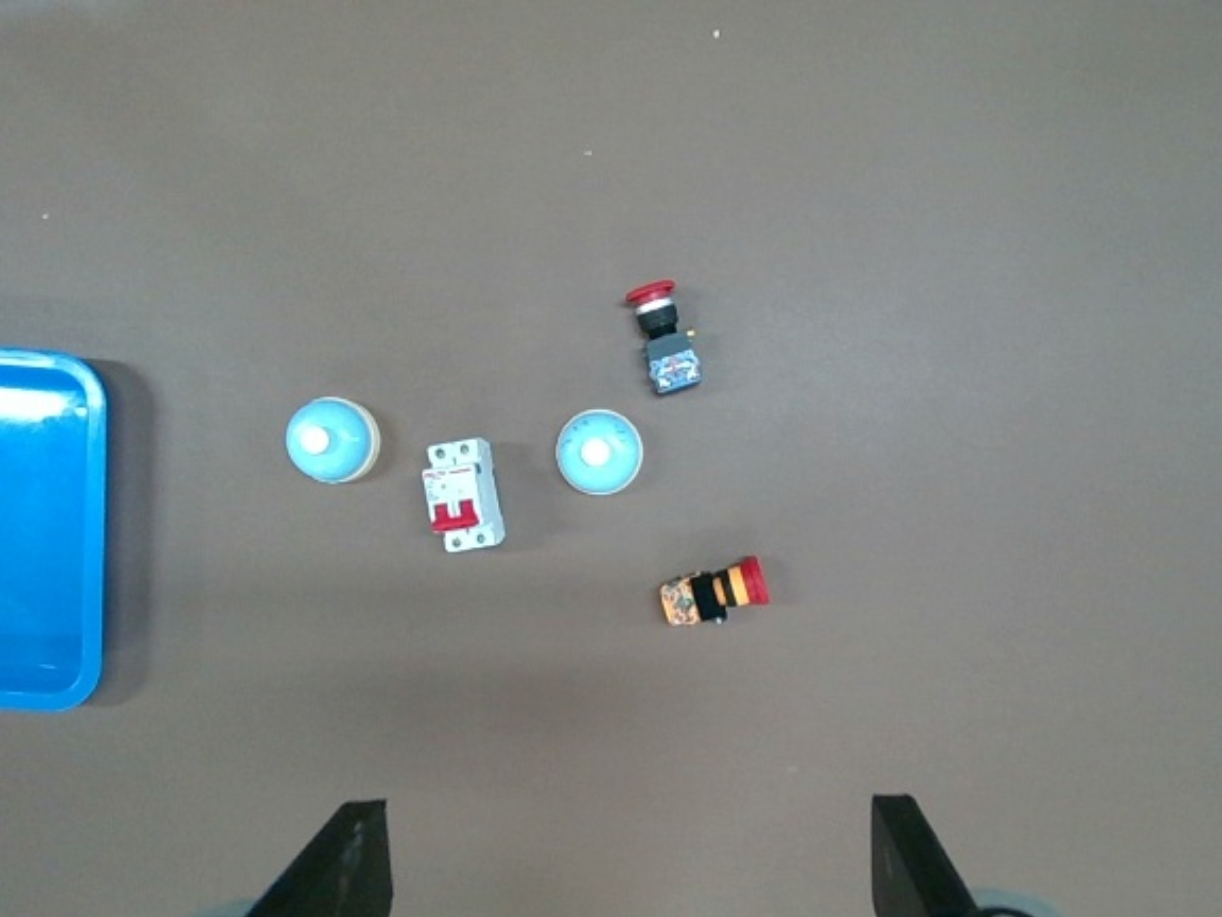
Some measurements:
<question>Set the gripper width for the white circuit breaker: how wide is it?</question>
<answer>49 mm</answer>
<question>How long does the white circuit breaker measure from end to end?</question>
<answer>75 mm</answer>
<question>Along the viewing direction, how far away is the white circuit breaker?</question>
<answer>559 mm</answer>
